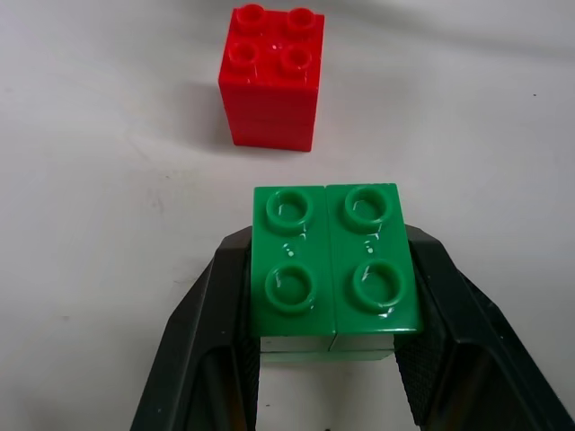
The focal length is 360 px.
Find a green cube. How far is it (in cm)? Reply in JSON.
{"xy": [292, 291], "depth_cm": 7.1}
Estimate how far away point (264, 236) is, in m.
0.077
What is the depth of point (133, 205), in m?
0.131
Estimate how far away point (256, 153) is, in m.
0.139
